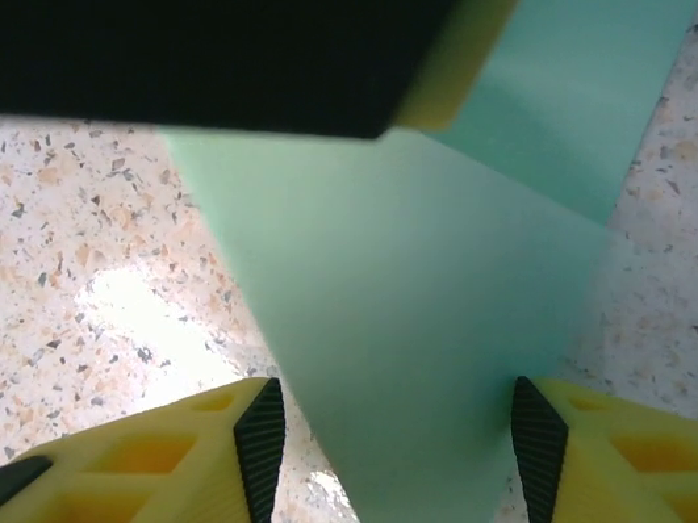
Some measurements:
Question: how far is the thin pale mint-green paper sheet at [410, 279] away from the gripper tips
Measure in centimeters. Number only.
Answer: 2.6

